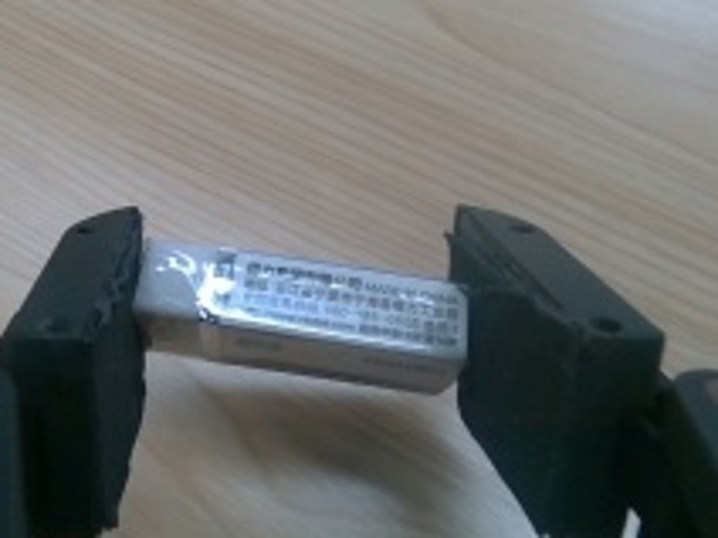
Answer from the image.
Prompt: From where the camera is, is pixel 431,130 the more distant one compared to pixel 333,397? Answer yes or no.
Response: yes

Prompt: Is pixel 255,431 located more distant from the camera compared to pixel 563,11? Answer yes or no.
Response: no

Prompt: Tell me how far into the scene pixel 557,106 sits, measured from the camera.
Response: 6.3 inches

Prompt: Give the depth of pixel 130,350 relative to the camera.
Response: 3.2 inches

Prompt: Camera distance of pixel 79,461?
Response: 2.7 inches

